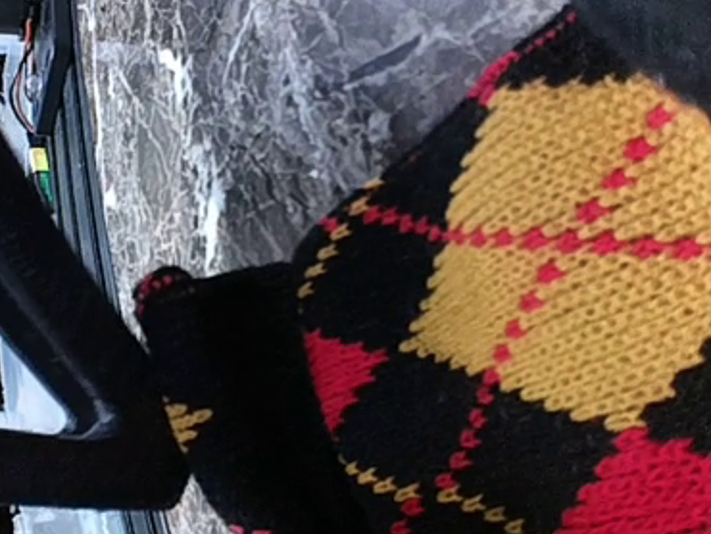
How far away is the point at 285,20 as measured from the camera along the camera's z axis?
11.3cm

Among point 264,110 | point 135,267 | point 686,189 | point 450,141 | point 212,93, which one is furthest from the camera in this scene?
point 135,267

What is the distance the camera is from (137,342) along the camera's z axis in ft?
0.295

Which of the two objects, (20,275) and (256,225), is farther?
(256,225)

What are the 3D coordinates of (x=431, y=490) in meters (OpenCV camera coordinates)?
(0.010, 0.027, 0.077)

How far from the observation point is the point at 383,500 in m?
0.084

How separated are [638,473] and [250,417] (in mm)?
53

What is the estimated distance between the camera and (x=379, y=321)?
8.5 cm

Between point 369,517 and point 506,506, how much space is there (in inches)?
0.97

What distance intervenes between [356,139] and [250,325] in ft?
0.103

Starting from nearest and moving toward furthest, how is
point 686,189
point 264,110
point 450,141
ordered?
point 686,189 < point 450,141 < point 264,110

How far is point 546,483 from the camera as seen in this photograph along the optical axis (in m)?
0.064

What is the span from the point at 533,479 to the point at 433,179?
35 mm

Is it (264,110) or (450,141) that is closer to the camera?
(450,141)

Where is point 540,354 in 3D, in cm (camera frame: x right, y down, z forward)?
(1.9, 0.9, 6.5)

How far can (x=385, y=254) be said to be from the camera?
83mm

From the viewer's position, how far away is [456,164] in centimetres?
7.2

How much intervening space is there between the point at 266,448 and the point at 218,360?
0.014 m

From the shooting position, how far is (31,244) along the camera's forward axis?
7.9 cm

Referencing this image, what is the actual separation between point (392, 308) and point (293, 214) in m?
0.037

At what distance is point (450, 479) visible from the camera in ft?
0.246

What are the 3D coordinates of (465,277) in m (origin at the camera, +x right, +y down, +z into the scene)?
(0.012, 0.001, 0.073)
